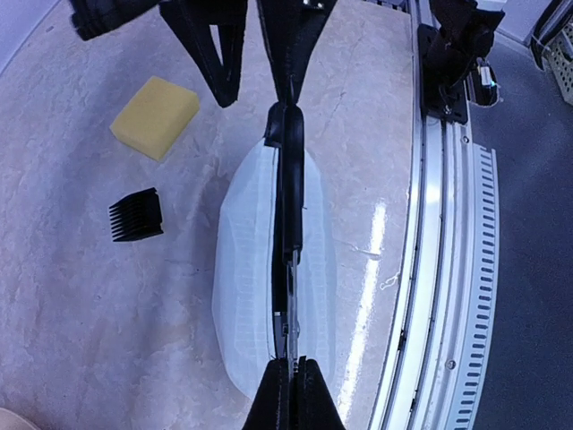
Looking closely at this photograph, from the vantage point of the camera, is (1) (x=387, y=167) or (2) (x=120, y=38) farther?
(2) (x=120, y=38)

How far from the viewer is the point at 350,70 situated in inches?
15.35

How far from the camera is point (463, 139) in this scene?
36.1 cm

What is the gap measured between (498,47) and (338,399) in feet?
2.065

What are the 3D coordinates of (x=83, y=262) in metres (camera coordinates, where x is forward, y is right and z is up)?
(0.293, -0.221, -0.050)

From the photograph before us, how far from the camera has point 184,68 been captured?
0.376 meters

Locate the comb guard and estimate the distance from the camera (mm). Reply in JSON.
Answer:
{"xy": [136, 215], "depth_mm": 302}

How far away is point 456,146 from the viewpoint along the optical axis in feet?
1.179

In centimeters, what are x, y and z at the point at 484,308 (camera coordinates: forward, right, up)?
(29.9, 22.2, -10.4)

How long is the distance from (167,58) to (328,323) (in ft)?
1.283

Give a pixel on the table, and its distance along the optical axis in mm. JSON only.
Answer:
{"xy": [89, 341], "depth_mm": 268}

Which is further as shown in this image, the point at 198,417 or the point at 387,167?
the point at 387,167

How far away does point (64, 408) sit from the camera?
24.0 cm

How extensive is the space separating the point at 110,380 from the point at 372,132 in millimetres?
401

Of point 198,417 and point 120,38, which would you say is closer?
point 198,417

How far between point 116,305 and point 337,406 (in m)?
0.242

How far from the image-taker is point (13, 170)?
0.319 m

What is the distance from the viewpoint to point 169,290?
0.957 ft

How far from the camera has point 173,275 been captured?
297mm
